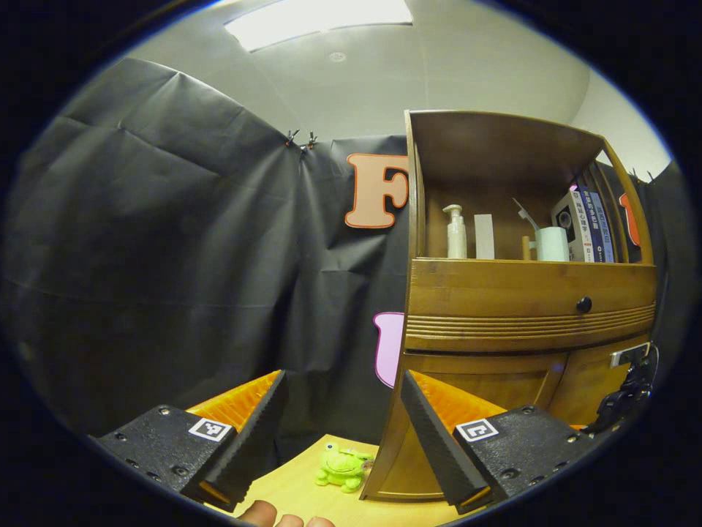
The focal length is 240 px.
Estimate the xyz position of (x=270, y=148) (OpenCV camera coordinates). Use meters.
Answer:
(-0.278, -0.451, 0.686)

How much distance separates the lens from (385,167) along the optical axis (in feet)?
2.636

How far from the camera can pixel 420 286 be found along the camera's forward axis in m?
0.309

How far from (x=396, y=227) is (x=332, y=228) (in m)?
0.214

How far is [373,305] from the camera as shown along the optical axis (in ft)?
2.313

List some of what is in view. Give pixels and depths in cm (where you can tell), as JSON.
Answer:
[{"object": "green toy frog", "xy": [341, 467]}, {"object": "shoe cabinet", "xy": [523, 322], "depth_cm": 24.2}, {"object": "table", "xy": [296, 492]}]

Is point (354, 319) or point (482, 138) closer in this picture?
point (482, 138)

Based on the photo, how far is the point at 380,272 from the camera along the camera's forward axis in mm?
722

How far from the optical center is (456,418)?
0.255 feet

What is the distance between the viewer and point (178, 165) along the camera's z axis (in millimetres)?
382

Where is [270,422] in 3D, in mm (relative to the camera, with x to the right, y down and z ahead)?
(-43, 97, 93)

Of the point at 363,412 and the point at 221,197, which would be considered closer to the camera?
the point at 221,197

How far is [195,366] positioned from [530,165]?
1.060 m

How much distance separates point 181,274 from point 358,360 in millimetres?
567

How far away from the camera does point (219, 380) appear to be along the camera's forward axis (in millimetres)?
418

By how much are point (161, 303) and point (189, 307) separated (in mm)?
67

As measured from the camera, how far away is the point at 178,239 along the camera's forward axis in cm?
40.7
